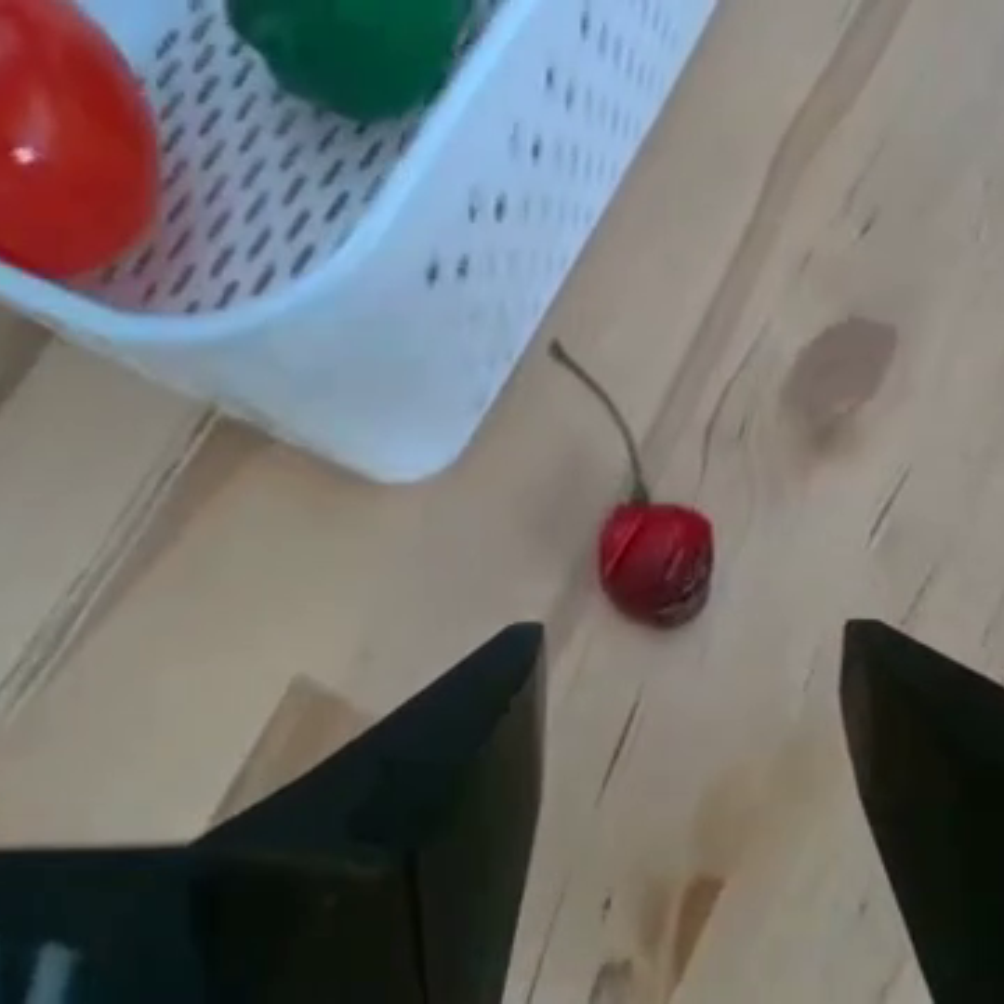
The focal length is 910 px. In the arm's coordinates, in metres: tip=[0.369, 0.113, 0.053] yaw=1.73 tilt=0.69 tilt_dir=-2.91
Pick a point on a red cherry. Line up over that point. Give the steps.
Red cherry: at (653, 542)
Going straight down, the gripper lands at: (683, 714)
Gap right in the picture ~ -0.005 m
Gap up in the picture ~ 0.030 m
Picture right, in the arm's axes = (cos(yaw), sin(yaw)) = (cos(1.73), sin(1.73)) = (-0.159, 0.987)
Picture up, in the arm's axes = (-sin(yaw), cos(yaw)) = (-0.987, -0.159)
Move = gap right * picture right + gap up * picture up = -0.005 * (-0.159, 0.987) + 0.030 * (-0.987, -0.159) = (-0.029, -0.010) m
Goal = tip + move = (0.369, 0.113) + (-0.029, -0.010) = (0.340, 0.103) m
Distance to move = sqrt((-0.029)**2 + (-0.010)**2) = 0.031 m
Already lined up (within 0.02 m)? 0.031 >= 0.02, so no
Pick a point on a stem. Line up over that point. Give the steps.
Stem: at (556, 350)
Going straight down, the gripper lands at: (683, 714)
Gap right in the picture ~ -0.025 m
Gap up in the picture ~ 0.076 m
Picture right, in the arm's axes = (cos(yaw), sin(yaw)) = (cos(1.73), sin(1.73)) = (-0.159, 0.987)
Picture up, in the arm's axes = (-sin(yaw), cos(yaw)) = (-0.987, -0.159)
Move = gap right * picture right + gap up * picture up = -0.025 * (-0.159, 0.987) + 0.076 * (-0.987, -0.159) = (-0.071, -0.037) m
Goal = tip + move = (0.369, 0.113) + (-0.071, -0.037) = (0.298, 0.076) m
Distance to move = sqrt((-0.071)**2 + (-0.037)**2) = 0.080 m
Already lined up (within 0.02 m)? 0.080 >= 0.02, so no
